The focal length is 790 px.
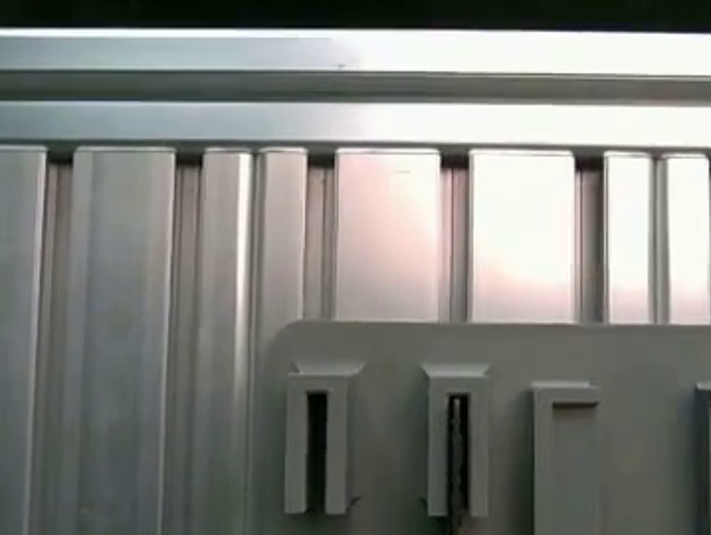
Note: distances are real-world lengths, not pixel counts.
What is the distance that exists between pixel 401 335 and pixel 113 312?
0.085 meters

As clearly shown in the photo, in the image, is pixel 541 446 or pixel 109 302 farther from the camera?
pixel 109 302

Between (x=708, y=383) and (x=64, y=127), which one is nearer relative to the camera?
(x=708, y=383)

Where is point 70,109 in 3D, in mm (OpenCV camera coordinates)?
(-85, -47, 240)

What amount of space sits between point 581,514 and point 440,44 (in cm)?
14.0

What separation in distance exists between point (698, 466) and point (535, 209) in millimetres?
86

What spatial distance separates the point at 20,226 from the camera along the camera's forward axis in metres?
0.238

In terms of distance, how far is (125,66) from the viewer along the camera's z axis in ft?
0.790

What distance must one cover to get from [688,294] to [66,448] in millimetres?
187

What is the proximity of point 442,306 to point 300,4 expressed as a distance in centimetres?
91.6

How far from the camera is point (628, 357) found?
0.217 meters

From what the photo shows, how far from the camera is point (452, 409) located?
0.200 metres

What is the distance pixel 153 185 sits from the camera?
0.237m

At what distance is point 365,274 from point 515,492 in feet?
0.247

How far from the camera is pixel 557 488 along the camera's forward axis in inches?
8.12

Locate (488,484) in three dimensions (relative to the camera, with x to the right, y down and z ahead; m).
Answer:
(0.037, 0.061, 0.215)

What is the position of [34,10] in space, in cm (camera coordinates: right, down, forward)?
(-43.4, -34.7, 109.7)

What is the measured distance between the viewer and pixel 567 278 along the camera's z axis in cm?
22.6

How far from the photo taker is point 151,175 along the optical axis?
0.237 m

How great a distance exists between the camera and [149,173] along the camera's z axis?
9.35 inches
